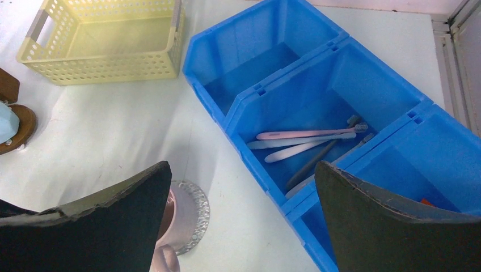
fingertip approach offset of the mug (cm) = 4
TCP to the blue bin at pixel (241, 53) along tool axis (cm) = 35
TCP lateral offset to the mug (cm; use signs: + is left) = +8
